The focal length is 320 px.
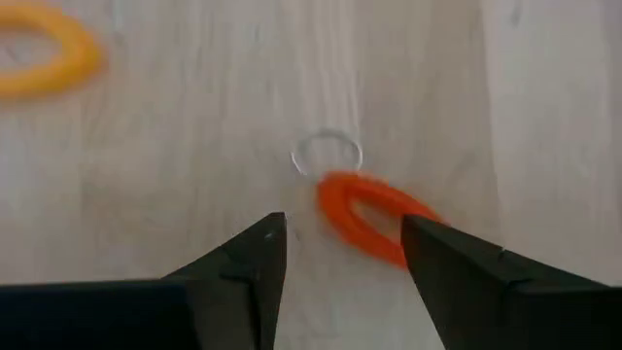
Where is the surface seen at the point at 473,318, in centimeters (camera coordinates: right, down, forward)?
(3.7, 3.2, 7.1)

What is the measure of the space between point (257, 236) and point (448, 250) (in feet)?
0.160

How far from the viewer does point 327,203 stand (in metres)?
0.127

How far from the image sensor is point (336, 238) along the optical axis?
0.127m

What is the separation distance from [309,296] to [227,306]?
72mm

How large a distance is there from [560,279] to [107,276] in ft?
0.460

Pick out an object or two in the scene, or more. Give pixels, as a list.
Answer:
- red-orange ring [374, 216]

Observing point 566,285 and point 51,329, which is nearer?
point 51,329

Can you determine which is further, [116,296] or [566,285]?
[566,285]

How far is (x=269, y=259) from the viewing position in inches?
3.18

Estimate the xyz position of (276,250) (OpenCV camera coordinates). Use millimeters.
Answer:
(-10, 20, 88)

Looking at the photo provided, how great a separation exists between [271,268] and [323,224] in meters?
0.047

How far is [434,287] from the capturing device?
8.7 centimetres

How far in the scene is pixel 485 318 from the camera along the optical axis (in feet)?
0.221

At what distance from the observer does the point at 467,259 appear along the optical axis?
73 millimetres

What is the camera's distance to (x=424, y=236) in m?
0.092

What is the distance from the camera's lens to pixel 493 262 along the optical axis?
0.226 ft
